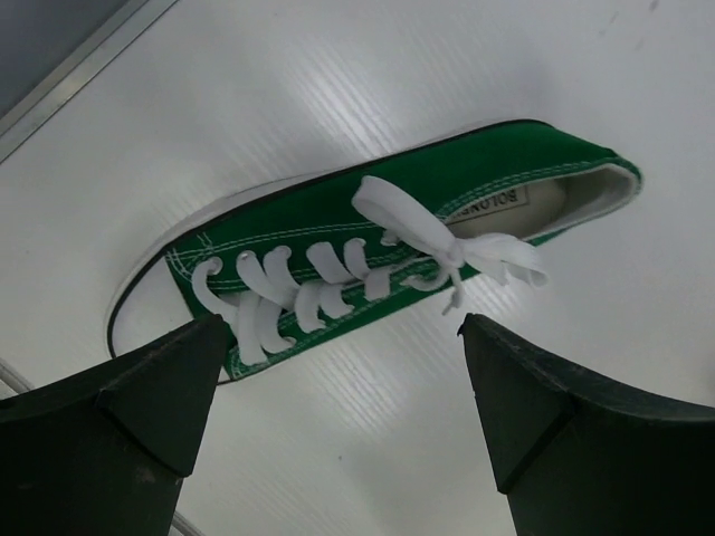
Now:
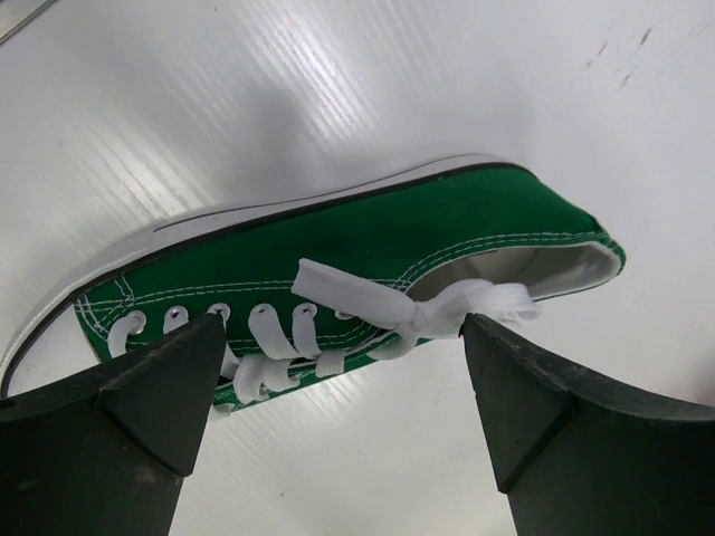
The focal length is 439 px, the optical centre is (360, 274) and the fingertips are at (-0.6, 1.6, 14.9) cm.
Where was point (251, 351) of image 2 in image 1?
[310, 277]
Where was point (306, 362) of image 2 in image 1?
[357, 282]
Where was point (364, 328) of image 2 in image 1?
[406, 250]
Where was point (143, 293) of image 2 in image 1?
[220, 243]
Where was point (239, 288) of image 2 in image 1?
[298, 233]
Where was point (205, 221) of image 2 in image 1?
[272, 186]
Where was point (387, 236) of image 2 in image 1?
[423, 180]
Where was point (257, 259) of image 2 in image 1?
[315, 208]
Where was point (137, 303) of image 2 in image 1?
[215, 251]
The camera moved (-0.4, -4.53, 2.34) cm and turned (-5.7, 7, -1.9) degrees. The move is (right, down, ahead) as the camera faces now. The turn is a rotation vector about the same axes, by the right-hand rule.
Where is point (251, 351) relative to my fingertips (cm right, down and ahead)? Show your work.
Same point in image 1: (310, 277)
Lens distortion: small
With the camera's turn undone = (310, 277) rotated by (5.7, -7, 1.9) degrees = (255, 230)
Parallax in y = 230 − 351 = -121 px
Pixels from centre = 230 − 274 = -44 px
Depth = (focal length × move down − pixels from centre × move ahead) ÷ parallax = (439 × (-4.53) − (-44) × 2.34) ÷ (-121) = (-1988.67 − (-102.96)) ÷ (-121) = -1885.71 ÷ (-121) = 15.6 cm
Right of the camera = (x − centre x) × depth ÷ focal length = (251 − 360) × 15.6 ÷ 439 = -3.9 cm
Down from the camera = (y − centre y) × depth ÷ focal length = (351 − 274) × 15.6 ÷ 439 = 2.7 cm
From the fingertips = (right, down, depth) − fingertips = (-3.9, 2.7, 15.6) − (-0.6, 1.6, 14.9) = (-3.3, 1.1, 0.7) cm
Between the fingers? maybe
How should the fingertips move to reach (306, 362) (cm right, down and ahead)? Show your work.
Same point in image 1: (357, 282)
Lens distortion: small
With the camera's turn undone = (357, 282) rotated by (5.7, -7, 1.9) degrees = (303, 237)
Parallax in y = 237 − 362 = -125 px
Pixels from centre = 237 − 274 = -37 px
Depth = (focal length × move down − pixels from centre × move ahead) ÷ parallax = (439 × (-4.53) − (-37) × 2.34) ÷ (-125) = (-1988.67 − (-86.58)) ÷ (-125) = -1902.09 ÷ (-125) = 15.2 cm
Right of the camera = (x − centre x) × depth ÷ focal length = (306 − 360) × 15.2 ÷ 439 = -1.9 cm
Down from the camera = (y − centre y) × depth ÷ focal length = (362 − 274) × 15.2 ÷ 439 = 3.0 cm
From the fingertips = (right, down, depth) − fingertips = (-1.9, 3.0, 15.2) − (-0.6, 1.6, 14.9) = (-1.3, 1.4, 0.3) cm
Between the fingers? maybe
